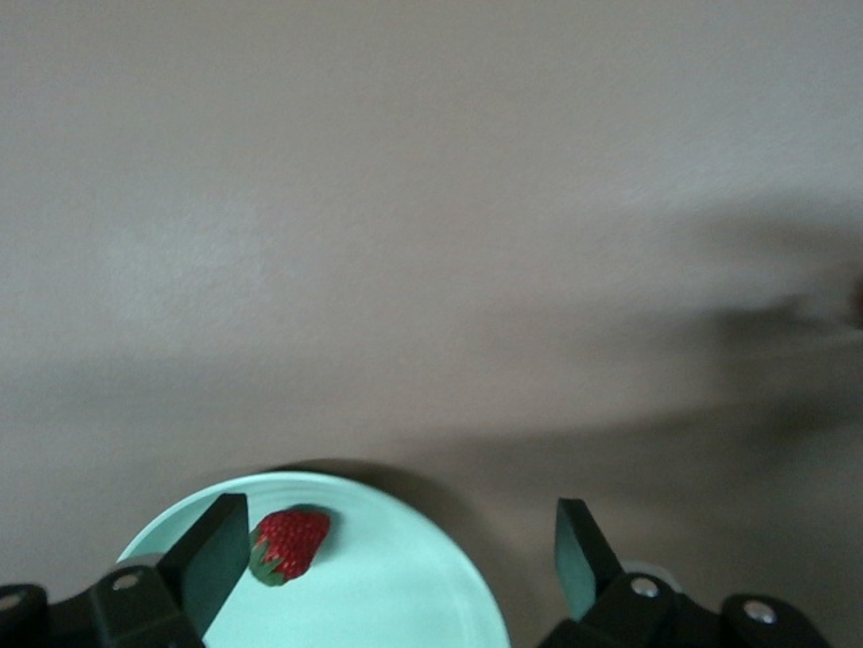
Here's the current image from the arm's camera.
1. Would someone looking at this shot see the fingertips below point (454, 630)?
No
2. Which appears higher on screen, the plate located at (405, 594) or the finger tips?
The finger tips
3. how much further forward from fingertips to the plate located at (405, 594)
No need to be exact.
84mm
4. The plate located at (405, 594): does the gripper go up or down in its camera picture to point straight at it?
Down
